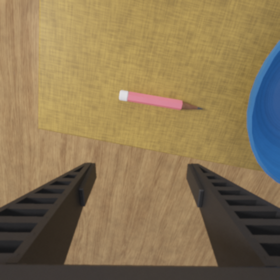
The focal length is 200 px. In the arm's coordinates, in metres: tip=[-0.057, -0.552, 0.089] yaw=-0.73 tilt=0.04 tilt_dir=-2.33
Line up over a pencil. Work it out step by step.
Pencil: pixel (155, 101)
Going straight down, the gripper lands at: (141, 118)
Gap right in the image ≈ 0.015 m
Gap up in the image ≈ 0.023 m
Image right, in the arm's axes = (cos(yaw), sin(yaw)) = (cos(-0.73), sin(-0.73)) = (0.745, -0.667)
Image up, in the arm's axes = (-sin(yaw), cos(yaw)) = (0.667, 0.745)
Move = gap right × image right + gap up × image up = 0.015 × (0.745, -0.667) + 0.023 × (0.667, 0.745) = (0.027, 0.007) m
Goal = tip + move = (-0.057, -0.552) + (0.027, 0.007) = (-0.030, -0.545) m
Distance to move = √(0.027² + 0.007²) = 0.028 m
Lined up to begin with (within 0.02 m)? 0.028 ≥ 0.02, so no
